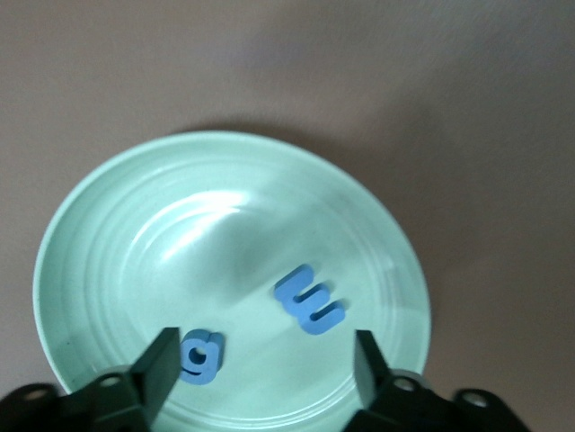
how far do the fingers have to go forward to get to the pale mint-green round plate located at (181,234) 2.4 cm along the approach axis.
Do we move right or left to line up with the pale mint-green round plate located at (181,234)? Confirmed: left.
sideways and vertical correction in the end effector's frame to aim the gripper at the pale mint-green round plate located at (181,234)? Shift 4.7 cm to the left and 5.3 cm up.
